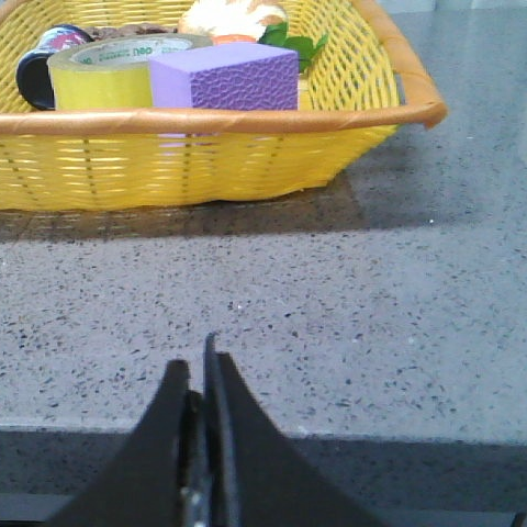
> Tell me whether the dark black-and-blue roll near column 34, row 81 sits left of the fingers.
Yes.
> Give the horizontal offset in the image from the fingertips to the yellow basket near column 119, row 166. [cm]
3.9 centimetres left, approximately.
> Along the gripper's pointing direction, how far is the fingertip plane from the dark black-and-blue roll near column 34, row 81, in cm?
32.5 centimetres from the fingertips.
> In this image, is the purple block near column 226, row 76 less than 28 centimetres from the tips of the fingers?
Yes.
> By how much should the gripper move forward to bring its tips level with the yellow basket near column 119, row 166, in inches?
6.4 inches from the fingertips.
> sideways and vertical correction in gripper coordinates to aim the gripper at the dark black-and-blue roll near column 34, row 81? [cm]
Move 12.2 centimetres left and 4.7 centimetres up.
